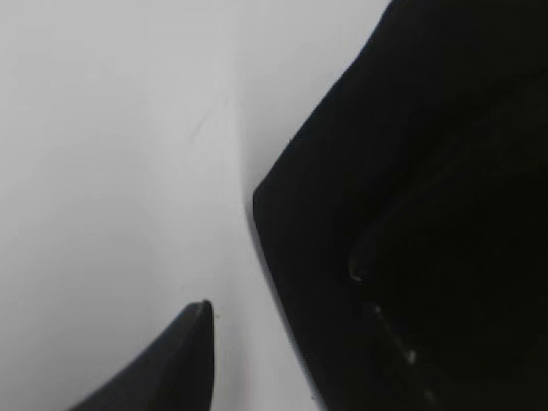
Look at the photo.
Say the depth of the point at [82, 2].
34.2 cm
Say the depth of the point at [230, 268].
27.7 cm
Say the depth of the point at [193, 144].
31.6 cm
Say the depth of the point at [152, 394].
7.8 cm
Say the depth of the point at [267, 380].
25.6 cm
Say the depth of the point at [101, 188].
28.7 cm
